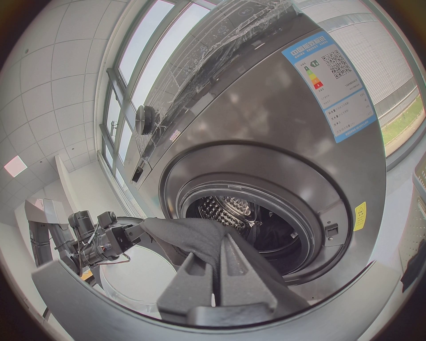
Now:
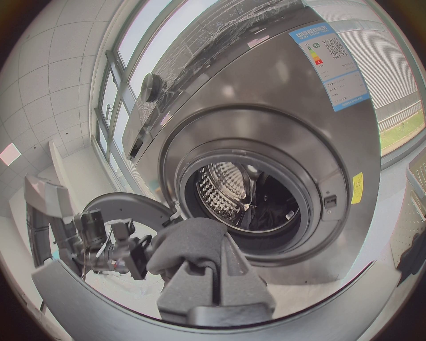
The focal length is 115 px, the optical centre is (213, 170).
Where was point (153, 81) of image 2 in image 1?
[145, 114]
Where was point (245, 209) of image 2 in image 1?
[251, 225]
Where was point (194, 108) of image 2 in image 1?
[187, 143]
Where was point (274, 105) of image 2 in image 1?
[268, 141]
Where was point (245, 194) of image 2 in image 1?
[250, 210]
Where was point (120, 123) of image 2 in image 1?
[124, 141]
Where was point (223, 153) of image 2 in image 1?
[219, 187]
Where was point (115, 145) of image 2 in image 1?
[120, 160]
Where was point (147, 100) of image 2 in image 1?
[142, 132]
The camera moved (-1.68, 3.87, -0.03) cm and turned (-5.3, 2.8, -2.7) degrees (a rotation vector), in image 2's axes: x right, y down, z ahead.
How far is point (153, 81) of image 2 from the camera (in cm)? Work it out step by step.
Same point in image 1: (145, 114)
Lens distortion: too large to triangulate
Depth ≈ 16.8 cm
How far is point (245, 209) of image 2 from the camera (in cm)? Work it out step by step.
Same point in image 1: (251, 225)
Lens distortion: too large to triangulate
Depth ≈ 59.6 cm
